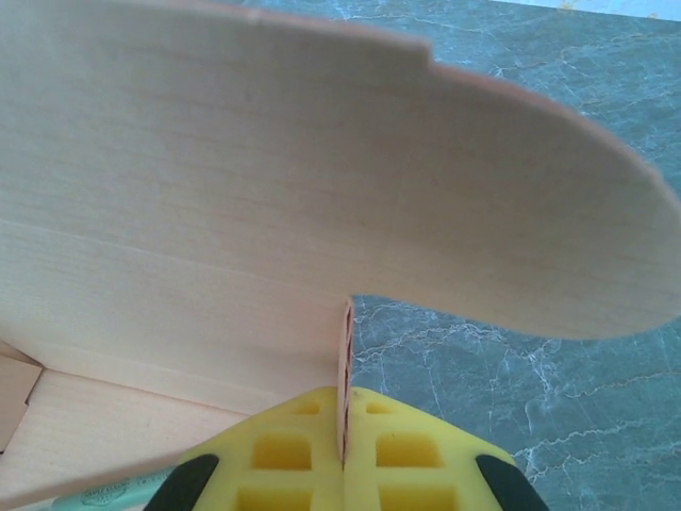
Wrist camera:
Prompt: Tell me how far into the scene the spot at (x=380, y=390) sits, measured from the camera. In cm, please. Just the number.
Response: 19.6

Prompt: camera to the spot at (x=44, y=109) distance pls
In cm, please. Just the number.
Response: 6.3

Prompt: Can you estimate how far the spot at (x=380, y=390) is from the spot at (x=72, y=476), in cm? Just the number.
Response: 13.5

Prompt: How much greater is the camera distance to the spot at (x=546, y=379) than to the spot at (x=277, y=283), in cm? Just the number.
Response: 10.8

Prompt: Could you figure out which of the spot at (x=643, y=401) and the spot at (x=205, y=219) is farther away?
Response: spot at (x=643, y=401)

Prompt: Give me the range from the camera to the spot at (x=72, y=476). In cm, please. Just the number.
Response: 17.2

